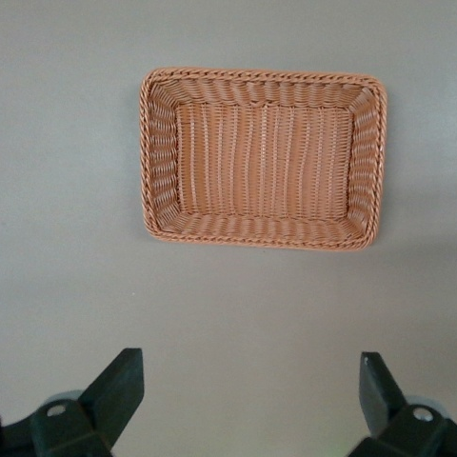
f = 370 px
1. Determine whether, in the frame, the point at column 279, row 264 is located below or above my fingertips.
above
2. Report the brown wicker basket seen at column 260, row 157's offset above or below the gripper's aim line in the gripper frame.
14.3 centimeters up
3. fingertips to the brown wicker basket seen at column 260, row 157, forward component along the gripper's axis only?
42.7 centimeters
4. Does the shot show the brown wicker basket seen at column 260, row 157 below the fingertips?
no
